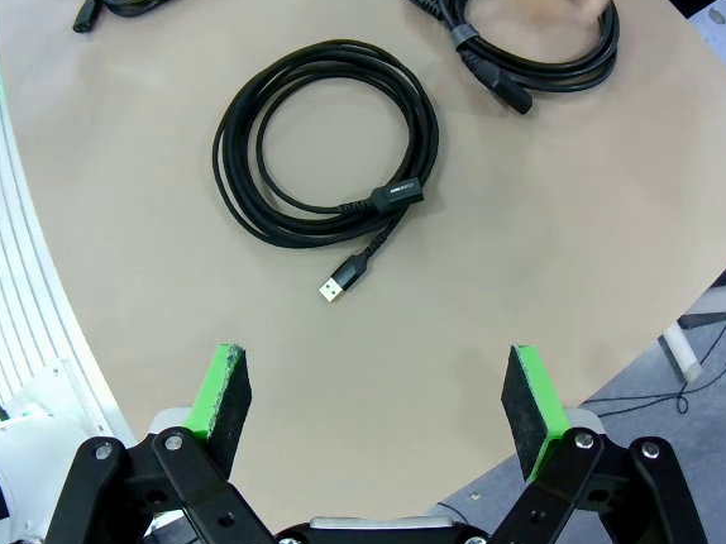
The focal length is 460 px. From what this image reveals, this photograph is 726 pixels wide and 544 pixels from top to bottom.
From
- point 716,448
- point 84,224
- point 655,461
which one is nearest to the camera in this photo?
point 655,461

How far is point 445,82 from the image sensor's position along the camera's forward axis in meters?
0.316

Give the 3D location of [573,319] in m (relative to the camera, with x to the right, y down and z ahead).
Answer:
(0.144, 0.032, 0.289)

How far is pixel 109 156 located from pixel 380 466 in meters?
0.329

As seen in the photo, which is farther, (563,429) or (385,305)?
(385,305)

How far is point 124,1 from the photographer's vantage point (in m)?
0.348

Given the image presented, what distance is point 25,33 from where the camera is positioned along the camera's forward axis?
38.2 centimetres

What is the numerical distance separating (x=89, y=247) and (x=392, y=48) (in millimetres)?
293

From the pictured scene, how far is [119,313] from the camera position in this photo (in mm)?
325

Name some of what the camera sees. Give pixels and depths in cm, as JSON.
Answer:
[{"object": "round coil", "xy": [325, 141], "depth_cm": 32.0}]

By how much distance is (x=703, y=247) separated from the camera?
28.2 cm

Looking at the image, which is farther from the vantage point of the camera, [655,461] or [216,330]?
[216,330]

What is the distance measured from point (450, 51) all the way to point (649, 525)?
0.331 metres

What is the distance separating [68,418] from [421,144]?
502 mm

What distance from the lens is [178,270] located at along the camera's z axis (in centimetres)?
32.3

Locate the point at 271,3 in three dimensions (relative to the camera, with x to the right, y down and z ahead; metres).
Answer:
(-0.078, -0.230, 0.341)

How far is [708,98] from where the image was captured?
291mm

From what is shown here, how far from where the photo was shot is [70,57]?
1.194 ft
